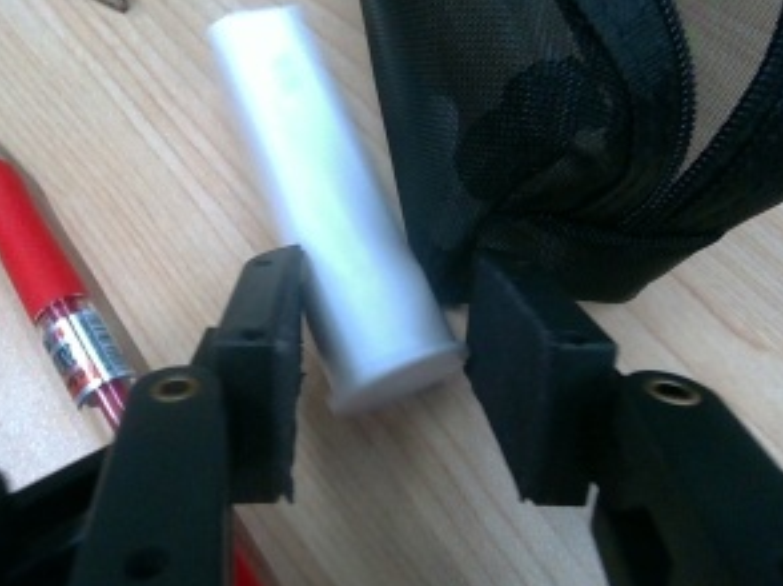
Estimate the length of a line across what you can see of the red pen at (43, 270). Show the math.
Physical size: about 1.1 cm
Edge pixels: (15, 287), (65, 258)
Size in the image = sqrt((65 - 15)^2 + (287 - 258)^2) = 58 px
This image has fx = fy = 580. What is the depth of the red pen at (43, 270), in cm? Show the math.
Distance from the camera = focal length * physical size / size in the image = 580 * 1.1 / 58 = 11.0 cm
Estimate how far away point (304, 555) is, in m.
0.104
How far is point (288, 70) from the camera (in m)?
0.114
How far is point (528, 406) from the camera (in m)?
0.075
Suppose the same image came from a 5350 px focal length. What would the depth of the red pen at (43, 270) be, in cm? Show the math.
Distance from the camera = focal length * physical size / size in the image = 5350 * 1.1 / 58 = 101.5 cm
